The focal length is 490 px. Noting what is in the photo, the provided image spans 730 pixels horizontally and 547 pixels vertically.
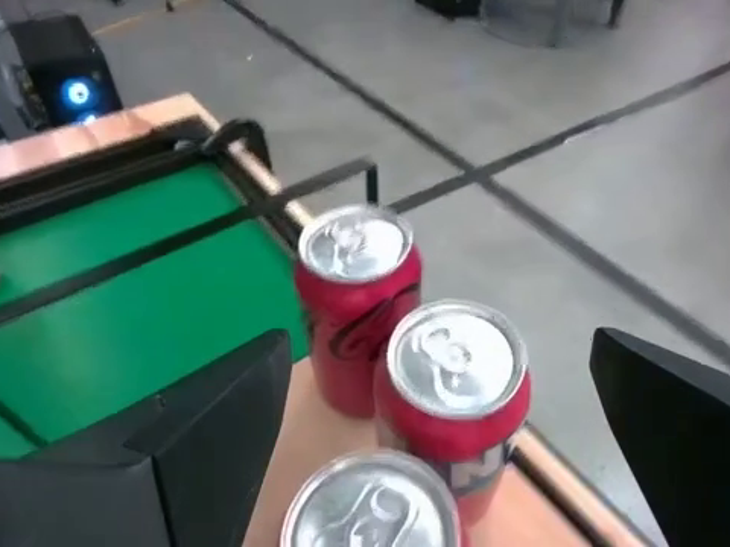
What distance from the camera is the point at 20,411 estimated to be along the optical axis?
0.379 m

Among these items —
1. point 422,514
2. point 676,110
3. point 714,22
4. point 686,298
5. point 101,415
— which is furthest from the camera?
point 714,22

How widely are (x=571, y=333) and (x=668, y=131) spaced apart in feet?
4.425

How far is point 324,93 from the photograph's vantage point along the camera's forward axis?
100.19 inches

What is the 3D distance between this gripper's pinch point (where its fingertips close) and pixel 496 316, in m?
0.103

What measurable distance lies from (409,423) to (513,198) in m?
1.795

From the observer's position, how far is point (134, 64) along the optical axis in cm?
290.7

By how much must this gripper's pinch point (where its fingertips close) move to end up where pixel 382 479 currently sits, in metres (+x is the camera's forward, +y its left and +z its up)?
(0.053, 0.014, -0.049)

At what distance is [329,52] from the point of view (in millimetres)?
2906

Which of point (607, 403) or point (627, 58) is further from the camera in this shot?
point (627, 58)

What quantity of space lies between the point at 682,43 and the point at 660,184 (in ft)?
5.168

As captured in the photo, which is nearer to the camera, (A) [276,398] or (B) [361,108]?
(A) [276,398]

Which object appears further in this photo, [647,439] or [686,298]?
[686,298]

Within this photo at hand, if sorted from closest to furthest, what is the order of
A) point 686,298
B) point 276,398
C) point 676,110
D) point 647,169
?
1. point 276,398
2. point 686,298
3. point 647,169
4. point 676,110

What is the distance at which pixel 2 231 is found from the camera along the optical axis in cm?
52.0

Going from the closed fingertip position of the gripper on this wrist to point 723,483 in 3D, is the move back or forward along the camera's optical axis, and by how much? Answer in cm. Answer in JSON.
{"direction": "back", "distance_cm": 4.2}

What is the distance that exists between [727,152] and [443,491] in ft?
8.123

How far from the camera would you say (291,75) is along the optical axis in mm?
2722

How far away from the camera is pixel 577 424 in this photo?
3.964 ft

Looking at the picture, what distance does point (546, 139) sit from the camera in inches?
84.28

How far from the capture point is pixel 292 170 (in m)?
2.074

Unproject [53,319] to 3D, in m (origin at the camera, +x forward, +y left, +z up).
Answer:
(0.439, 0.261, -0.039)

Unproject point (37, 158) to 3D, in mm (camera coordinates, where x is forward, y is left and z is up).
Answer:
(616, 387, 136)

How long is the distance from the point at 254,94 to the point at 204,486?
272.3cm

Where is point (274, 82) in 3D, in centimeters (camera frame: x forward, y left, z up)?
(265.8, 47.2, 101.1)

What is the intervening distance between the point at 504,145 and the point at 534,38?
3.912ft

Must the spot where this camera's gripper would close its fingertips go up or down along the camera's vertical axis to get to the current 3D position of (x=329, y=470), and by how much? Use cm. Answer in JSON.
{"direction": "down", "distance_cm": 4.7}
